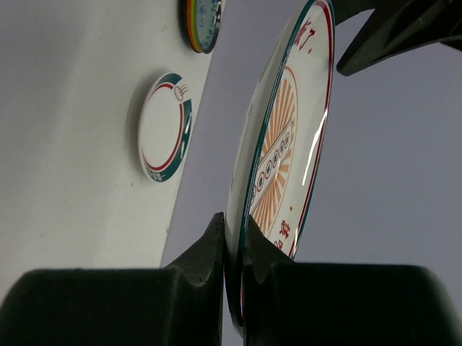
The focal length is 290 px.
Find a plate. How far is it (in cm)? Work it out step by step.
Pixel: (164, 131)
Endpoints: (161, 182), (168, 72)
Span in pixels = √((168 - 161)² + (182 - 72)²) = 110 px
Real span ≈ 19.6 cm
Depth = focal length · real span / span in pixels = 290 · 19.6 / 110 = 51.7 cm
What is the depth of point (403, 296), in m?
0.032
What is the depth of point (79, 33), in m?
0.303
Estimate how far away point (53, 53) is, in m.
0.277
